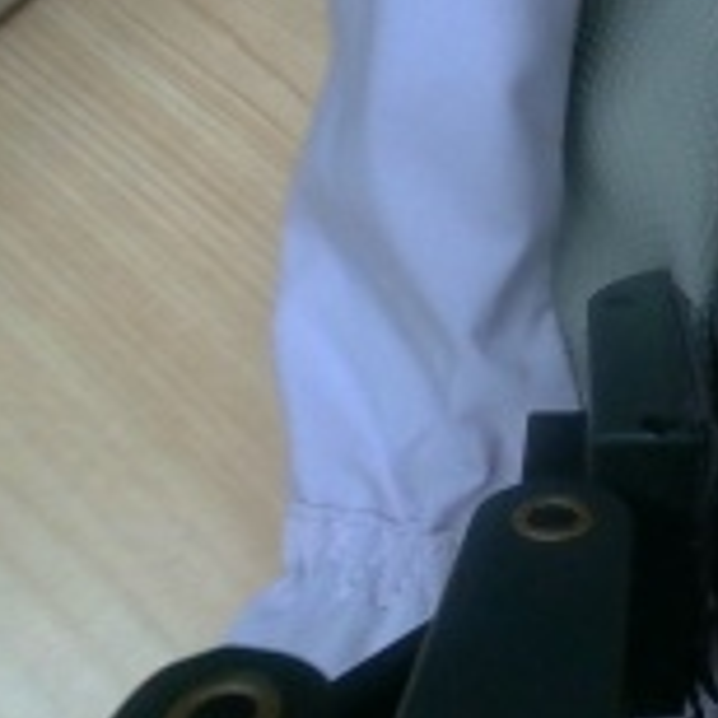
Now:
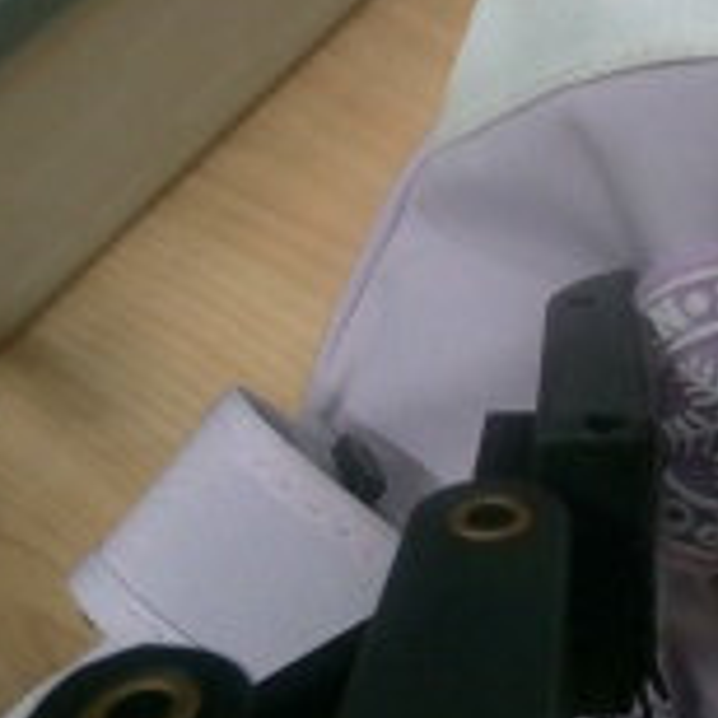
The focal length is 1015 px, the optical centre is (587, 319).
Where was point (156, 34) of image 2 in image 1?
out of view
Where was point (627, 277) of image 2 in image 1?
moved
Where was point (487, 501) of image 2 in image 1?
on the gripper
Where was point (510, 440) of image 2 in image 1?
on the gripper
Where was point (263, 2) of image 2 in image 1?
out of view
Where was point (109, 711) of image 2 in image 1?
on the gripper
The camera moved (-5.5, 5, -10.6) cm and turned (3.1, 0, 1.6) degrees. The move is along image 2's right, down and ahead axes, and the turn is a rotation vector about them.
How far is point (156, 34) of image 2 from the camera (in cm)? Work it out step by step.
Match in image 1: out of view, so can't triangulate
Estimated depth ≈ 27.1 cm
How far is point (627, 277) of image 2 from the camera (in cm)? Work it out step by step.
Match in image 1: it moved, so can't triangulate
Estimated depth ≈ 11.4 cm
